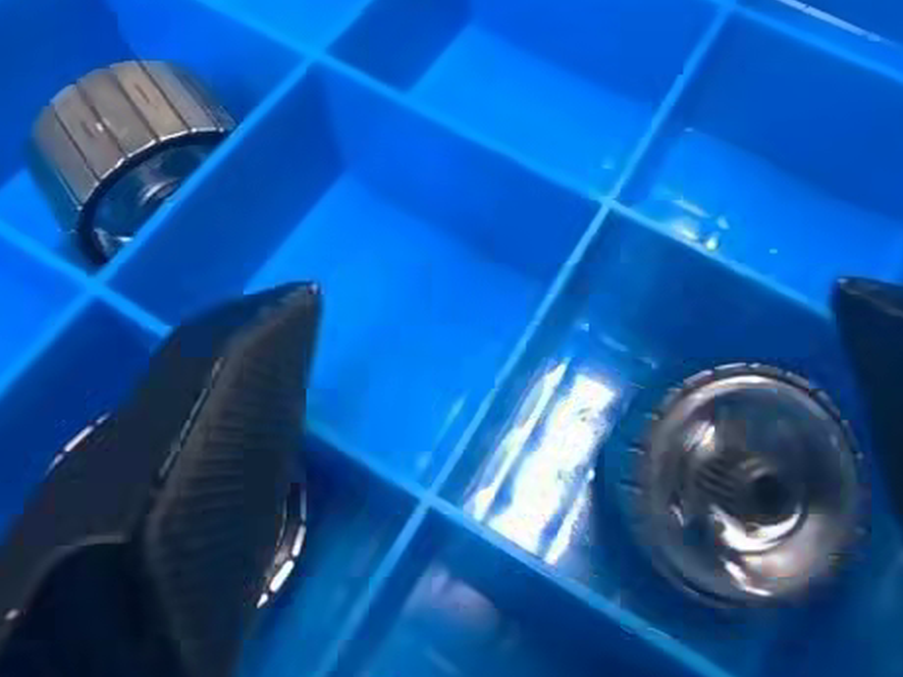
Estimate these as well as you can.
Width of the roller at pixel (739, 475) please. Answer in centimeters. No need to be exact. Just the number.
3

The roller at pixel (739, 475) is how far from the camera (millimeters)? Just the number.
104

